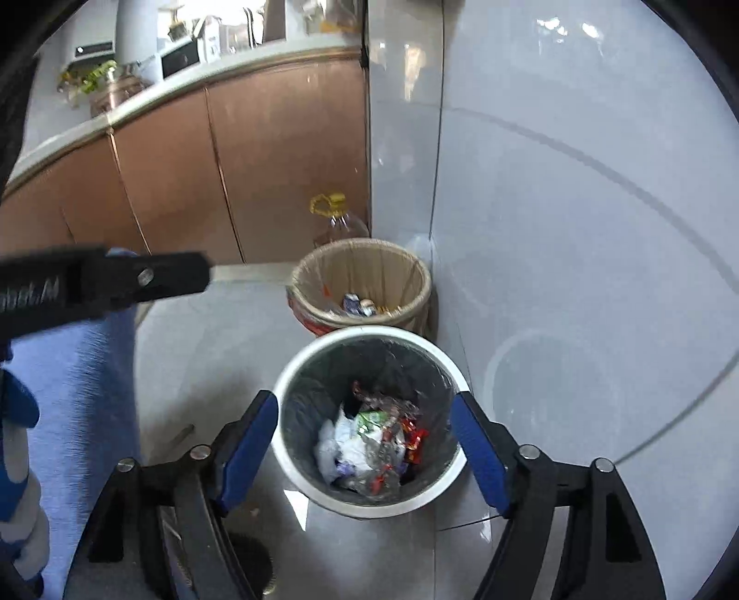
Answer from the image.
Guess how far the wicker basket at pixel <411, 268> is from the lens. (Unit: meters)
0.603 m
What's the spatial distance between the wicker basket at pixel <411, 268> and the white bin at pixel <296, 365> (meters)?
0.356 m
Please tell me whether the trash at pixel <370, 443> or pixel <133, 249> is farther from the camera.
Pixel <133, 249>
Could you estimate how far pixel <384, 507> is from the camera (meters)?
0.247 m
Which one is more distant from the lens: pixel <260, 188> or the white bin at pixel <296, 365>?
Pixel <260, 188>
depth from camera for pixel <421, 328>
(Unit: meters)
0.571 m
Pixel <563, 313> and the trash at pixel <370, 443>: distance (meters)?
0.296 m
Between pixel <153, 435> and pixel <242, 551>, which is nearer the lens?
Pixel <242, 551>
